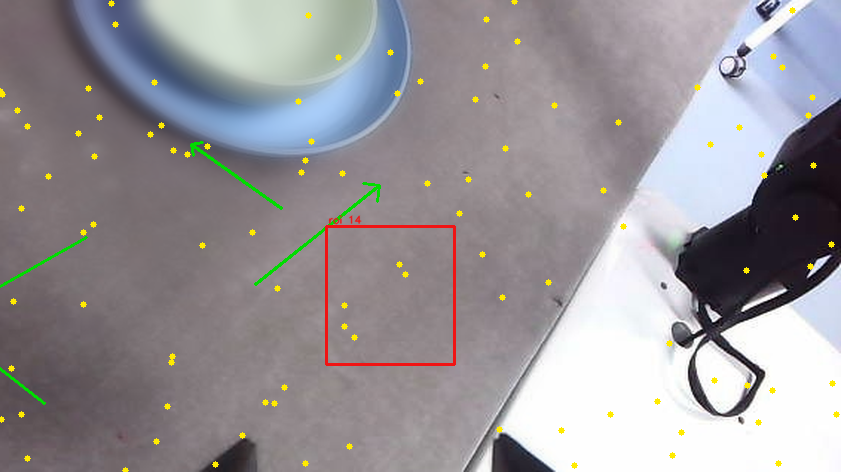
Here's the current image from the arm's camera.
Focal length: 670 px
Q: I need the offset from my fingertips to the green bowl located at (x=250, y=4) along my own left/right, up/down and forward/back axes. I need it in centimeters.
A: left 8.1 cm, up 9.3 cm, forward 36.2 cm
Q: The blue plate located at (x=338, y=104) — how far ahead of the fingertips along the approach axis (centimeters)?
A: roughly 33.6 cm
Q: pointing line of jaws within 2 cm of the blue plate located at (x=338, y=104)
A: no
